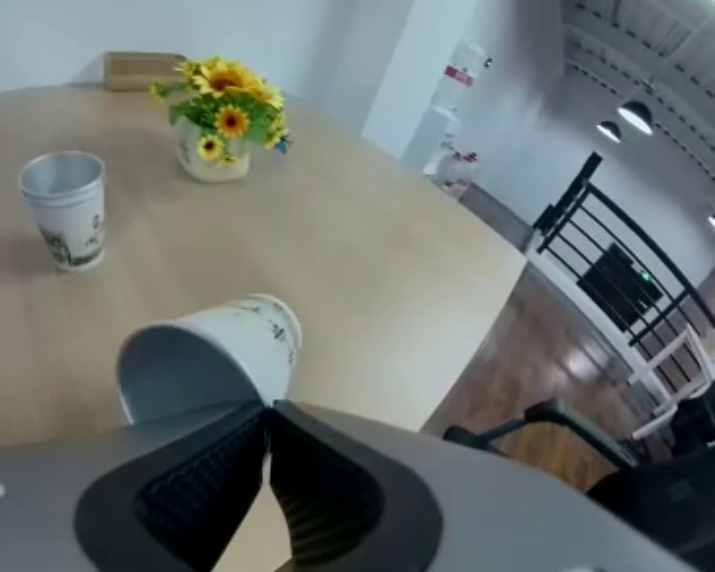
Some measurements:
The point at x=200, y=163 lies at roughly fourteen inches from the camera.
The point at x=185, y=228 lies at roughly twelve inches from the camera.
The point at x=392, y=381 lies at roughly twelve inches from the camera.
The point at x=510, y=75 lies at roughly one hundred five inches from the camera.
The point at x=281, y=192 lies at roughly seventeen inches from the camera.
The point at x=247, y=290 lies at roughly eleven inches from the camera.
Seen from the camera, the point at x=461, y=79 lies at a depth of sixty inches.
